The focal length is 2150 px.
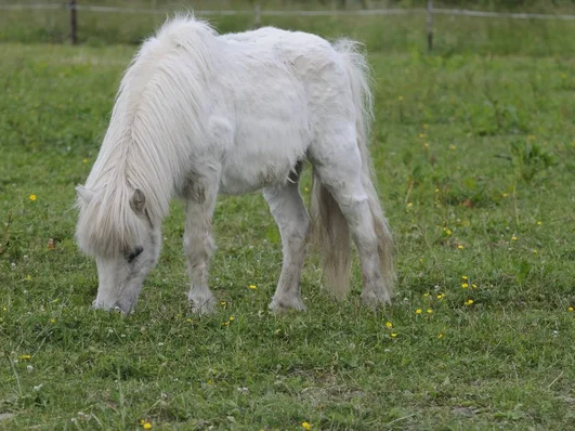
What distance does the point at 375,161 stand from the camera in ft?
66.1

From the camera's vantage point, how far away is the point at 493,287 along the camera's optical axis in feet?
42.2

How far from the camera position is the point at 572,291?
1286 cm

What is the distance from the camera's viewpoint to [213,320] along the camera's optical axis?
11014mm

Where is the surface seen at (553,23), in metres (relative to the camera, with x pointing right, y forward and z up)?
(4.83, 39.05, 3.48)

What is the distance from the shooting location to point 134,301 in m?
11.0

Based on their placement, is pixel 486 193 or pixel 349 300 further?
pixel 486 193

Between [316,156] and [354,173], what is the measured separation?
254 millimetres

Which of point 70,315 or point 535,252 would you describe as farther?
point 535,252

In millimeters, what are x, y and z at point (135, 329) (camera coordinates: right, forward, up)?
(-746, 10598, -562)

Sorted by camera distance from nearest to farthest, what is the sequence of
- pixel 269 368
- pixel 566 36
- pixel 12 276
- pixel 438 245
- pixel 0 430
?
pixel 0 430 → pixel 269 368 → pixel 12 276 → pixel 438 245 → pixel 566 36

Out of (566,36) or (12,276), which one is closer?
(12,276)

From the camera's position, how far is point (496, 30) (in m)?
38.6

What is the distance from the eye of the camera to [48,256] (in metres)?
14.1

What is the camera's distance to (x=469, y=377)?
10.1 m

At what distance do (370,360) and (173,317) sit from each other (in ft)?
4.38

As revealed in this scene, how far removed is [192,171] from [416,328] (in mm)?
1443

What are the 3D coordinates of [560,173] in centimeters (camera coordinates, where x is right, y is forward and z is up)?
(246, 1943, 38)

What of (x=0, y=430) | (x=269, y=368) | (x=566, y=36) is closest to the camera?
(x=0, y=430)

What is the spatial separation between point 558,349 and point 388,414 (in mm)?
2042

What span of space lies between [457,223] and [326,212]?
3254 mm

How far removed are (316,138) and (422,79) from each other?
1670 centimetres

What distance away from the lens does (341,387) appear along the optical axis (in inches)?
381
